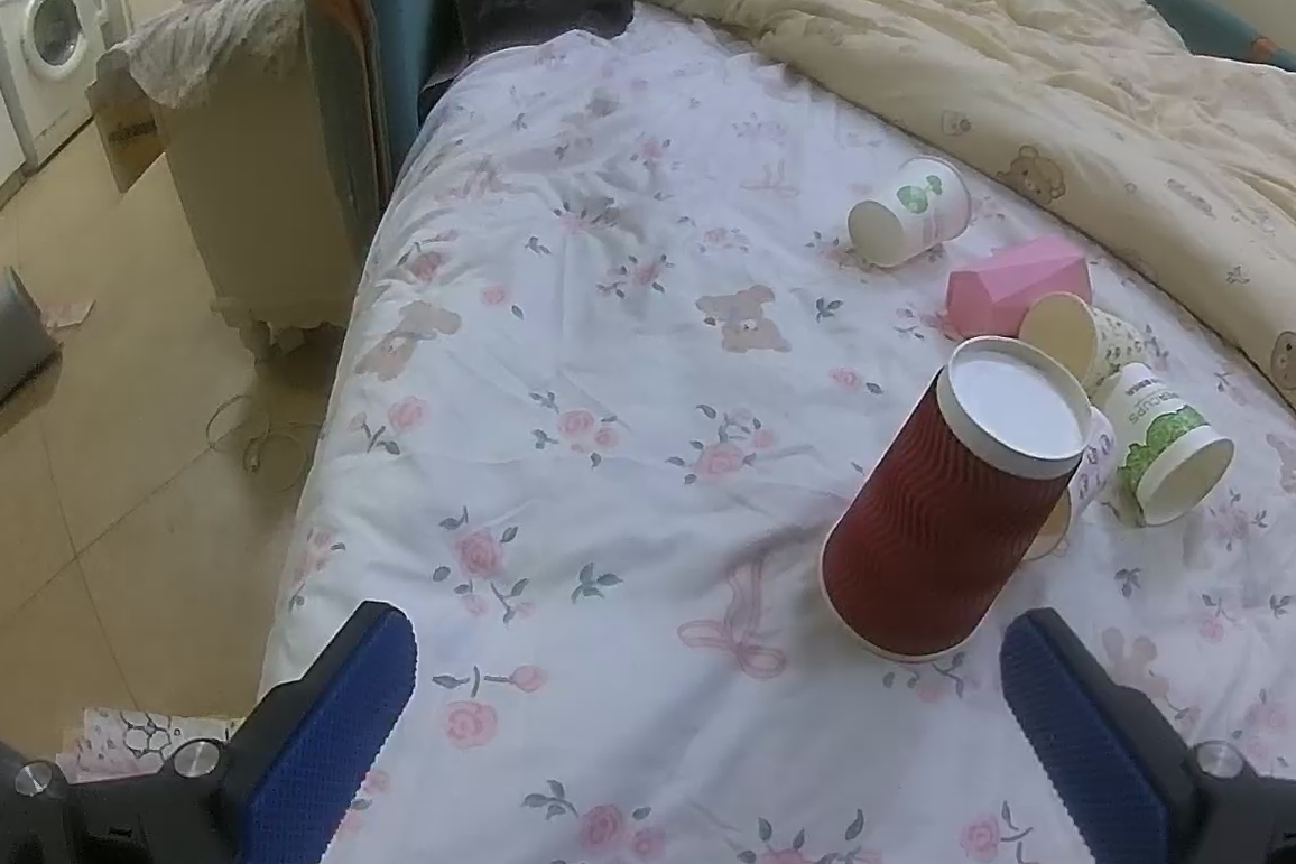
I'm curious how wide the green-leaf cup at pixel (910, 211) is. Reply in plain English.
Something like 57 mm.
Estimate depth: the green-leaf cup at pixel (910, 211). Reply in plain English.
It's 446 mm away.
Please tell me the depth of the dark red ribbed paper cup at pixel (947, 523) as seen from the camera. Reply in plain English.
It's roughly 228 mm from the lens.
